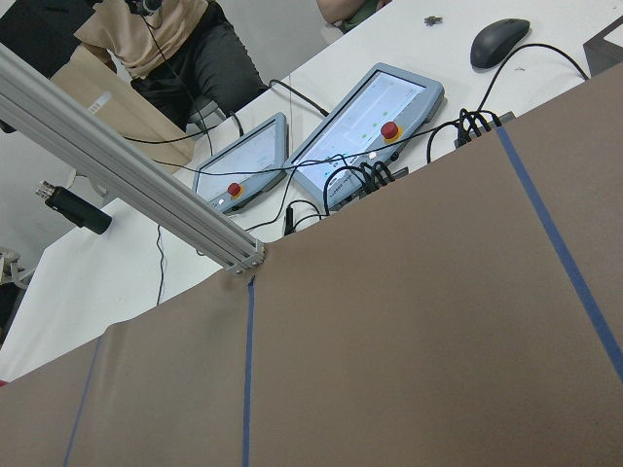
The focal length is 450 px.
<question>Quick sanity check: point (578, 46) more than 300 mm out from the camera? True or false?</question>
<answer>true</answer>
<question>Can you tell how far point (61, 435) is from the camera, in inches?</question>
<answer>~30.8 in</answer>
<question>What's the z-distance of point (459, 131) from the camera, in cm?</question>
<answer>~62.2 cm</answer>
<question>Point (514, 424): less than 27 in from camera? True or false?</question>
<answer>true</answer>
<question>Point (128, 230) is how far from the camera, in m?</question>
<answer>~1.341 m</answer>
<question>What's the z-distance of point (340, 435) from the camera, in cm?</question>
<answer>~46.6 cm</answer>
